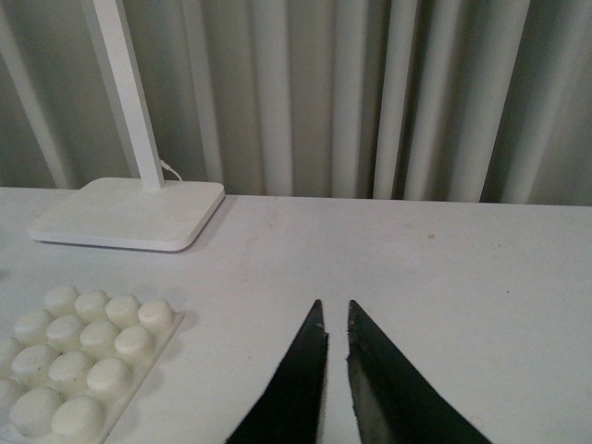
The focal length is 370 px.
Q1. Would you say point (478, 182) lies more than 27 inches from where the camera is? Answer yes or no.
A1. No.

Q2. Would you say point (61, 177) lies more than 10 inches from where the camera is? Answer yes or no.
A2. Yes.

Q3. Would you say point (511, 390) lies more than 8.2 inches from where the camera is? Answer yes or no.
A3. Yes.

